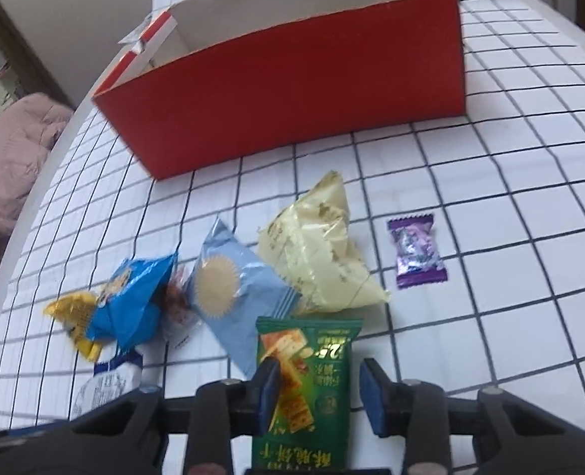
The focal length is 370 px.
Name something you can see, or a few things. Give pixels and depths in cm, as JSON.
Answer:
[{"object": "green cracker packet", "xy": [305, 389], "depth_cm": 14.0}, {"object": "pink quilted coat", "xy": [6, 173], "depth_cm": 82.1}, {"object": "blue cartoon packet", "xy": [131, 303], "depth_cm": 20.2}, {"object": "purple candy", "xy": [415, 253], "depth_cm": 20.0}, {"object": "cream packet", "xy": [317, 248], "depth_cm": 18.9}, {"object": "light blue packet", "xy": [237, 298], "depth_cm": 20.0}]

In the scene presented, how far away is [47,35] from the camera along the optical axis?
95.7 centimetres

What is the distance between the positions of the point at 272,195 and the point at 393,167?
3.52 inches

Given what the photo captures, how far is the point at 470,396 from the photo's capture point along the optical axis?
0.154 m

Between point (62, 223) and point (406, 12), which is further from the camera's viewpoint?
point (62, 223)

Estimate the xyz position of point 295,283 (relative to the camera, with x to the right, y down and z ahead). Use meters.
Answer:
(0.001, 0.023, 0.187)

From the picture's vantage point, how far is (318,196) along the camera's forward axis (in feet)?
0.662

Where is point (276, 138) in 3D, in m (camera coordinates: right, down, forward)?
(-0.013, -0.080, 0.297)

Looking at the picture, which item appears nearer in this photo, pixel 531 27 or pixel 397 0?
pixel 397 0

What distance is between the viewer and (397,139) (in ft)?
0.884

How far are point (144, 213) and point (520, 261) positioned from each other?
0.297 meters

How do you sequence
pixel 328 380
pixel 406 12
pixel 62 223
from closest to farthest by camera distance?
pixel 328 380, pixel 406 12, pixel 62 223

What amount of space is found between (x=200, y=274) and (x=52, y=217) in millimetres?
301

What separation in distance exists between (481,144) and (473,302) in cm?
12.8

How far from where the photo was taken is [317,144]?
293mm

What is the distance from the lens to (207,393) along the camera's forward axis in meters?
0.088

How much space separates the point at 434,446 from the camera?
5.9cm

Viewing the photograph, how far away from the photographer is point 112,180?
1.238 feet
